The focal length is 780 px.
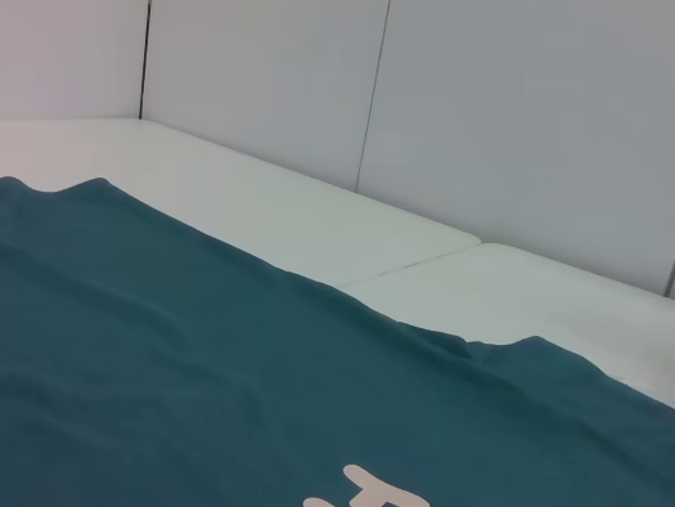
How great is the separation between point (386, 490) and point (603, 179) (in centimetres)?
53.8

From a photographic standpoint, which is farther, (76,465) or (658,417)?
(658,417)

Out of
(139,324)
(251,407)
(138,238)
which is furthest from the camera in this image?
(138,238)

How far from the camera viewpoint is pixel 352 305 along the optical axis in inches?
22.04

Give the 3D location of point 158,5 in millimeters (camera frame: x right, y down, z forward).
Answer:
(-248, -345, 1107)

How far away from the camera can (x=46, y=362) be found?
42.8cm

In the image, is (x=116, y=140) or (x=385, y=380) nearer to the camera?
(x=385, y=380)

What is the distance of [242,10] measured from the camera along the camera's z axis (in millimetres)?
1026

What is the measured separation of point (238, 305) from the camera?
54.4 centimetres

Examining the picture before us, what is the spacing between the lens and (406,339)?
1.686ft

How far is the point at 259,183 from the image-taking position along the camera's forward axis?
3.022 feet

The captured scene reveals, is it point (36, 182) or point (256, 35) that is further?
point (256, 35)

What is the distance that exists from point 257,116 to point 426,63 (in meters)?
0.26

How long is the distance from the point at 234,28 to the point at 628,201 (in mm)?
551

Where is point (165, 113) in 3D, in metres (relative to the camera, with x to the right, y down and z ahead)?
(-0.248, -0.201, 1.139)

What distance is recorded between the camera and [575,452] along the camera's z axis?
418 mm

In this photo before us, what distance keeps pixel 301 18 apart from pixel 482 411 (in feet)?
2.19

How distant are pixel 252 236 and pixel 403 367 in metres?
0.28

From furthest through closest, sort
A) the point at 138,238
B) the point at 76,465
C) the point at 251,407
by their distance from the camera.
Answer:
the point at 138,238 → the point at 251,407 → the point at 76,465

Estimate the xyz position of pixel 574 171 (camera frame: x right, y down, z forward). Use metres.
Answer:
(0.245, -0.085, 0.811)

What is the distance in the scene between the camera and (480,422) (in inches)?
16.94

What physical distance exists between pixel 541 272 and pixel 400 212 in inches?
7.92

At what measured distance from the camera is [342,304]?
22.19 inches
